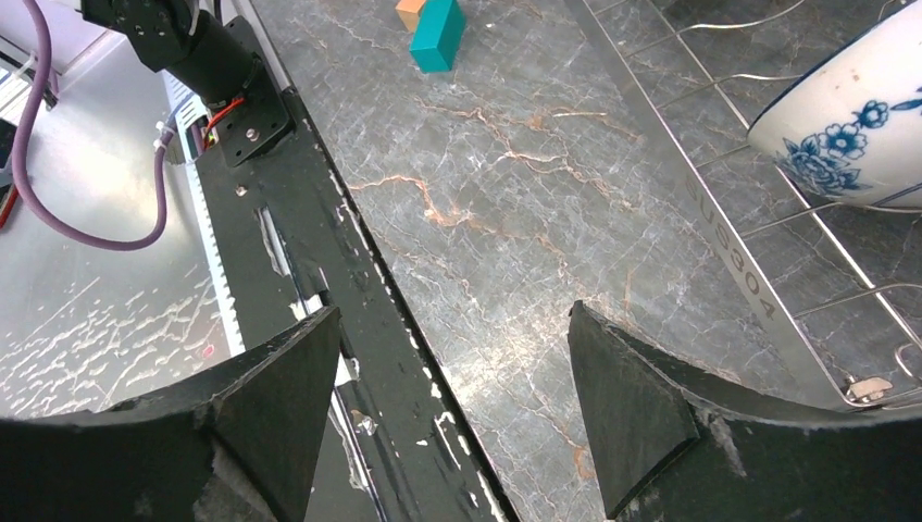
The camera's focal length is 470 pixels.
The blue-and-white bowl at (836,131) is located 5.0 inches from the end effector's fingertips.
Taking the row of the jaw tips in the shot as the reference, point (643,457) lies below it.
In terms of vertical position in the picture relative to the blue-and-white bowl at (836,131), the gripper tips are further down.
